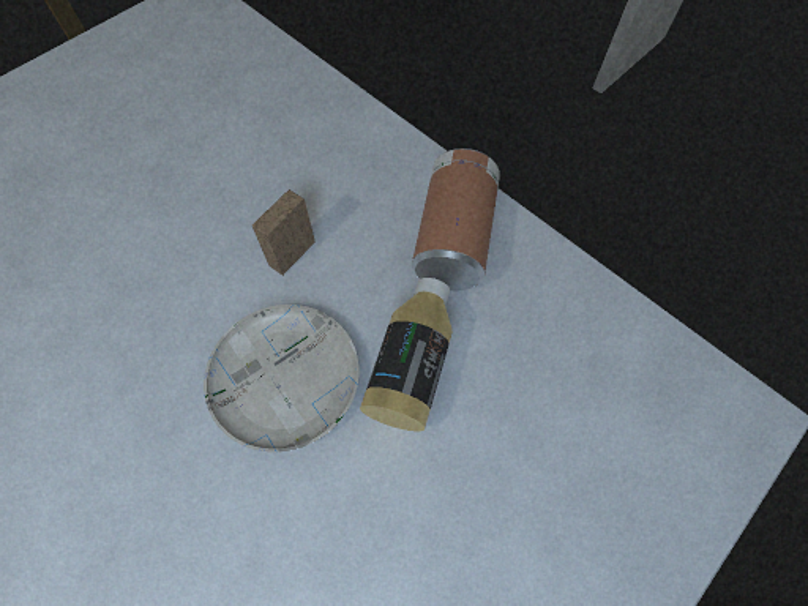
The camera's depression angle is 64 degrees.
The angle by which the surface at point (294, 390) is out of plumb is 90 degrees.
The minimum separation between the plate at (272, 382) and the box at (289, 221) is 1.5in.
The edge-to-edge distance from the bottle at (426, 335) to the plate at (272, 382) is 0.5in.
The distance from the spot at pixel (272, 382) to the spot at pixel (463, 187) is 9.5in.
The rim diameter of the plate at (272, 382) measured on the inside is 4.9in.
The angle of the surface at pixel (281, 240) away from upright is 0 degrees.
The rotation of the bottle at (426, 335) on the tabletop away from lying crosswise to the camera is 73 degrees.
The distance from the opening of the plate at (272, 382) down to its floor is 0.5in.
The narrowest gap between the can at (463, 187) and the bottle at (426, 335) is 0.4in.
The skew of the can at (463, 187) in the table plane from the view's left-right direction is 79 degrees.
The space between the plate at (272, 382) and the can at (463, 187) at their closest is 3.2in.
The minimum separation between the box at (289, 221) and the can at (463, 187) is 4.0in.
